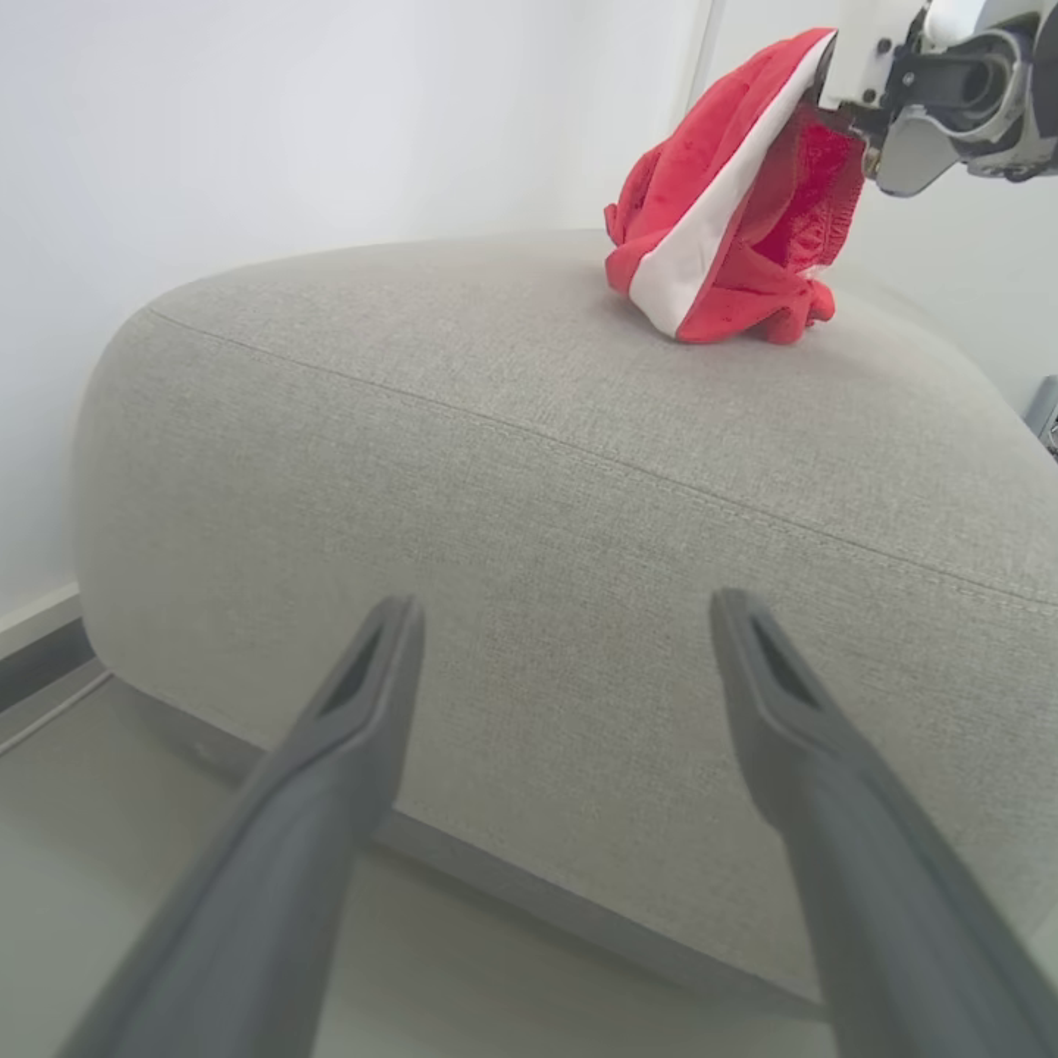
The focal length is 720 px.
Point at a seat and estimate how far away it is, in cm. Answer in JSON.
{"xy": [594, 485], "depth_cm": 30.1}
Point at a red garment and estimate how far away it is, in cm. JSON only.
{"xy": [733, 207], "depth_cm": 34.4}
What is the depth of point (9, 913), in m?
0.40
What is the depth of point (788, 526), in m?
0.29
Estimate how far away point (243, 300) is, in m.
0.36
